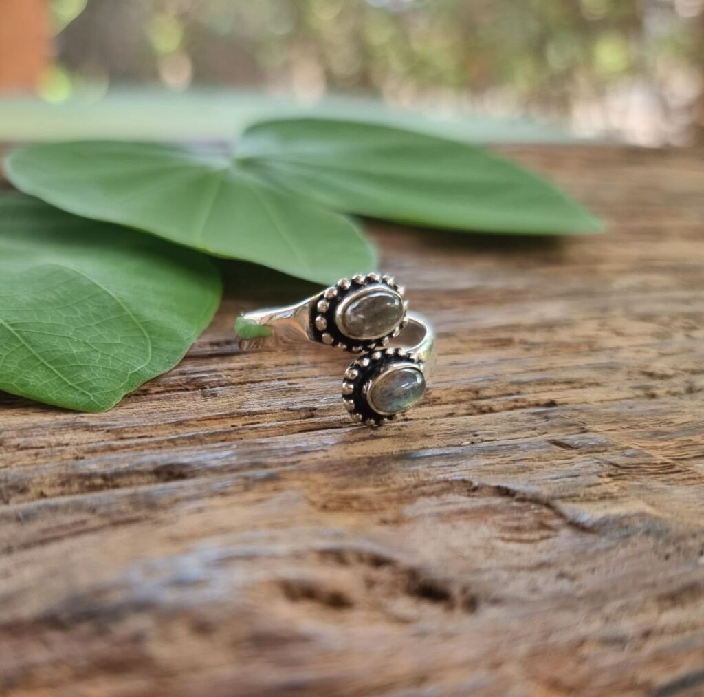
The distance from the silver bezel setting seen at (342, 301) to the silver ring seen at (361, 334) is 0.4 cm.
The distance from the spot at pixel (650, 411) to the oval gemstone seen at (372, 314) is 3.0 cm.
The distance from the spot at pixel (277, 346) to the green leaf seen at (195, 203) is 2.3 cm.
